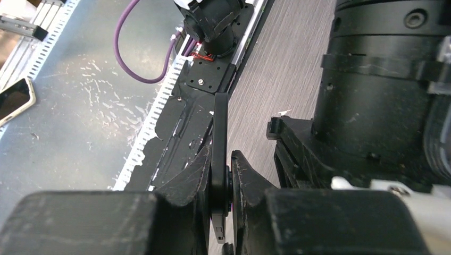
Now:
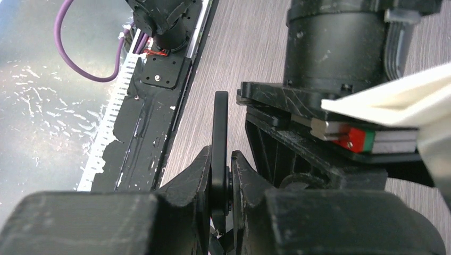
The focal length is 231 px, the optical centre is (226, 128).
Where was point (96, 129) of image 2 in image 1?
[140, 124]
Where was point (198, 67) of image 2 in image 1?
[242, 74]
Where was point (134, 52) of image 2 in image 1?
[182, 54]
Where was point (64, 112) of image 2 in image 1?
[116, 105]
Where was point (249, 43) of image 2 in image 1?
[298, 54]
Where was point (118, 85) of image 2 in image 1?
[165, 85]
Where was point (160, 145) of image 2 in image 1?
[195, 148]
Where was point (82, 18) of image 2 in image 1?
[141, 19]
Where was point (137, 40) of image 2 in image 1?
[187, 42]
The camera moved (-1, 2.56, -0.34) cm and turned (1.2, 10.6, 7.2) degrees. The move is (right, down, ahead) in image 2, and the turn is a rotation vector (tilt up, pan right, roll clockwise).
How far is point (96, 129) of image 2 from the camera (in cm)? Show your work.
In image 1: (140, 124)
Lens distortion: small
Without the rotation = (140, 124) rotated by (-1.2, -10.6, -7.2) degrees = (88, 143)
Disparity in y = 143 − 129 = 14 px
Pixels from centre = 143 − 128 = 15 px
Depth = (focal length × move down − pixels from centre × move ahead) / disparity = (231 × 2.56 − 15 × (-0.34)) / 14 = (591.36 − (-5.1)) / 14 = 596.46 / 14 = 42.6 cm
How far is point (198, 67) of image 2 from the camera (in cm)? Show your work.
In image 1: (242, 74)
Lens distortion: small
Without the rotation = (242, 74) rotated by (-1.2, -10.6, -7.2) degrees = (193, 80)
Disparity in y = 80 − 67 = 13 px
Pixels from centre = 80 − 128 = -48 px
Depth = (focal length × move down − pixels from centre × move ahead) / disparity = (231 × 2.56 − (-48) × (-0.34)) / 13 = (591.36 − 16.32) / 13 = 575.04 / 13 = 44.2 cm
